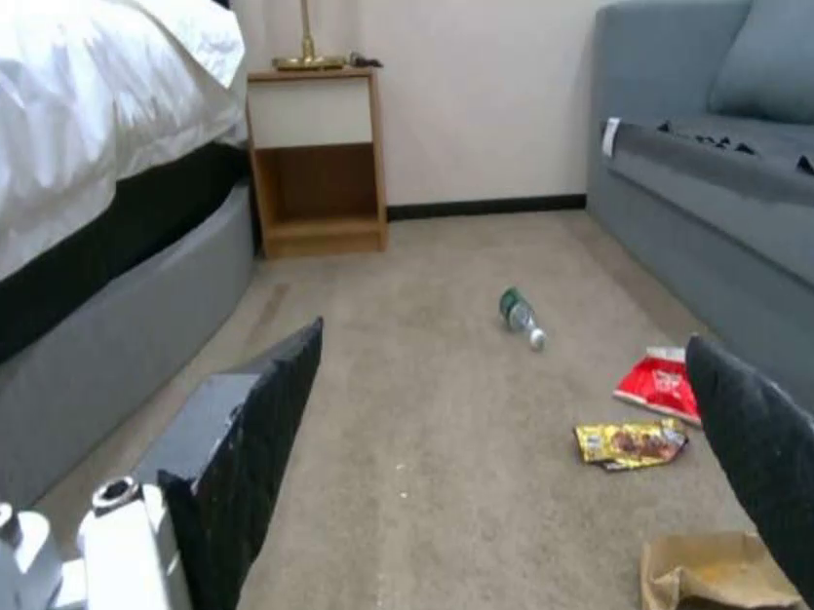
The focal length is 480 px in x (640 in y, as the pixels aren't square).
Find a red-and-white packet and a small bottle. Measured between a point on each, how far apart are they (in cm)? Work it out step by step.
Red-and-white packet: pixel (657, 385), depth ≈ 88.7 cm
Small bottle: pixel (517, 312), depth ≈ 111.3 cm
Gap across the image ≈ 26.4 cm
Depth gap = 111.3 − 88.7 = 22.6 cm
Distance = √(gap across the image² + depth gap²) = √(26.4² + 22.6²) = 34.8 cm
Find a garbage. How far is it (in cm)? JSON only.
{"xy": [721, 567], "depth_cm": 56.9}
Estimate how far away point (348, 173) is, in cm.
182.3
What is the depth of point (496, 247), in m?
1.632
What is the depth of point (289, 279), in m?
1.441
